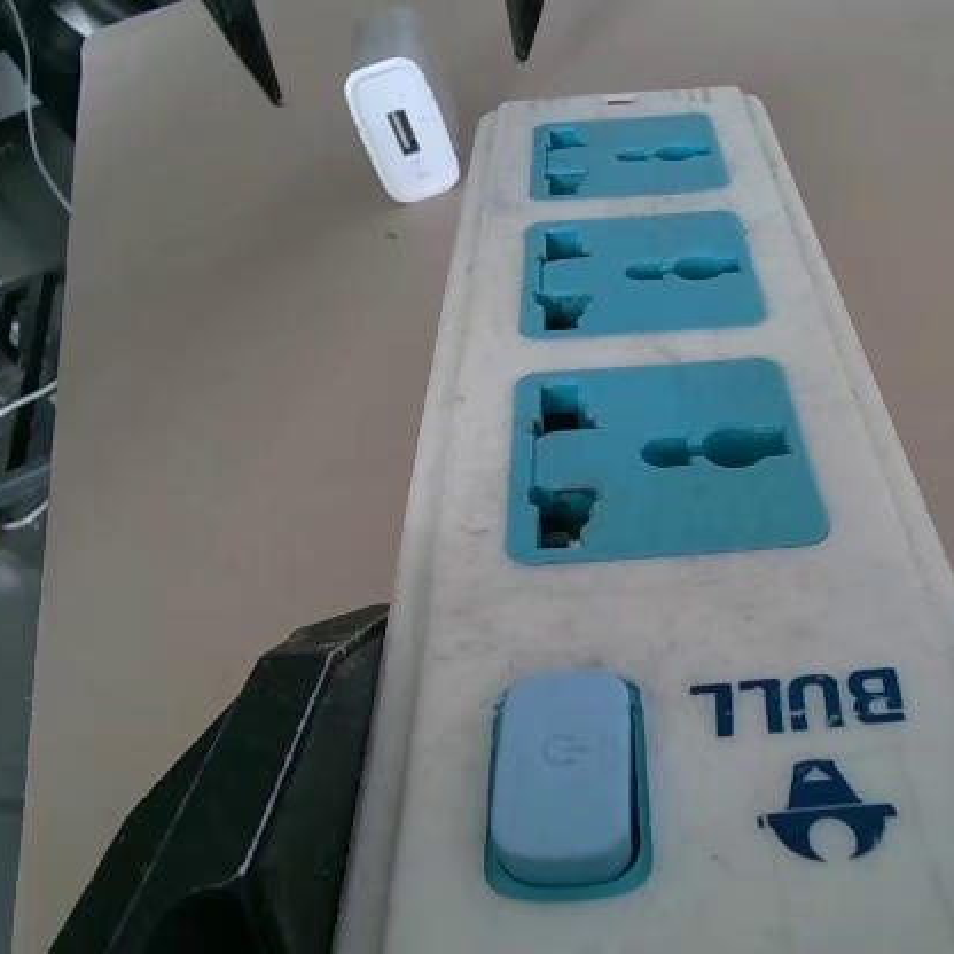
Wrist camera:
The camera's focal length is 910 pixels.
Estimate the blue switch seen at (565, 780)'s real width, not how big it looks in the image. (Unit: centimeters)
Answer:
1.2 centimeters.
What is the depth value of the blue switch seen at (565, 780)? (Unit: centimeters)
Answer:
6.8 centimeters.
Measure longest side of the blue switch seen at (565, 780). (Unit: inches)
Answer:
0.7 inches.
